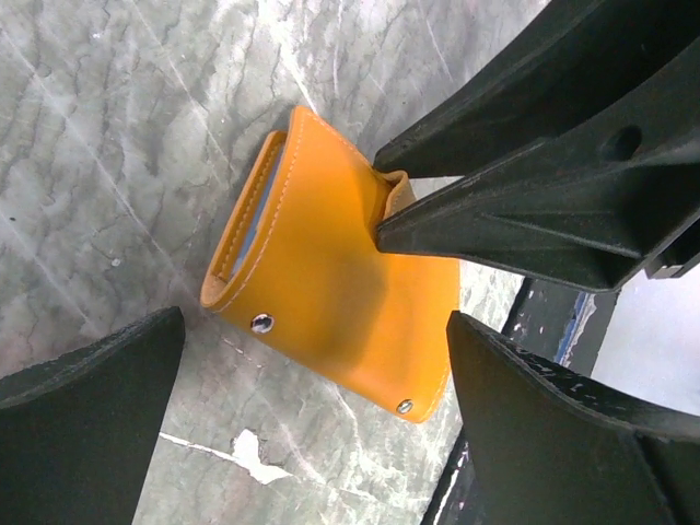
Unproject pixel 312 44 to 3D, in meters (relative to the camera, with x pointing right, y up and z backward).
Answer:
(-0.014, 0.080, -0.173)

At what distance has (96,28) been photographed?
0.128 m

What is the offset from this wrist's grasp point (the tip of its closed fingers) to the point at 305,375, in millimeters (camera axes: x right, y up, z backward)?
(-6, -27, -41)

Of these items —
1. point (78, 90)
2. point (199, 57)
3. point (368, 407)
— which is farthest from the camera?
point (368, 407)

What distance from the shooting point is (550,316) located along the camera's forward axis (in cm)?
31.1

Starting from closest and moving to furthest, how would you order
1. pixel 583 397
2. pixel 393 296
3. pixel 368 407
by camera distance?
pixel 583 397 < pixel 393 296 < pixel 368 407

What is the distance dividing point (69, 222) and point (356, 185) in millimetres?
87

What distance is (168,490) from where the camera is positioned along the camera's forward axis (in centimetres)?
15.7

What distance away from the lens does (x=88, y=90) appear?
128mm

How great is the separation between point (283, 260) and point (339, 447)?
108 millimetres

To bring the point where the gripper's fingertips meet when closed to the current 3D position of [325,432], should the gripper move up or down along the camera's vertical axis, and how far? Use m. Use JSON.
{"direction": "down", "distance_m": 0.054}

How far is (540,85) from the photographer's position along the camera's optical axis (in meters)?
0.140

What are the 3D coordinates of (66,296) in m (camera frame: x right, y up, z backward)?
(-0.081, -0.010, -0.131)

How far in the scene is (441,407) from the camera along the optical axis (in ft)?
0.824

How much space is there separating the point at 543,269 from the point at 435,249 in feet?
0.117

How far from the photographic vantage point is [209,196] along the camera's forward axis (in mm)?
155

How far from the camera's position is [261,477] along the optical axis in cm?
18.2

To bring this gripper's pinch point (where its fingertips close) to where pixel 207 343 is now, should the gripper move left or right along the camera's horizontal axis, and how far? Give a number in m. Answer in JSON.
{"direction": "left", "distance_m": 0.037}

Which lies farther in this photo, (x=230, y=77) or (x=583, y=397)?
(x=230, y=77)

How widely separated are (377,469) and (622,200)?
159mm

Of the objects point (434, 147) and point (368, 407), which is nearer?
point (434, 147)

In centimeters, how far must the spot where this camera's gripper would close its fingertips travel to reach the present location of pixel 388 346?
3.5

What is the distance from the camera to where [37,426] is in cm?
7.4

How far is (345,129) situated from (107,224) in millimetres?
96

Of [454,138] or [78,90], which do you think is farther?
[454,138]

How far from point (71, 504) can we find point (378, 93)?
0.173m

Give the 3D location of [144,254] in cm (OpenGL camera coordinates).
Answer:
(-6.4, 0.3, -14.4)
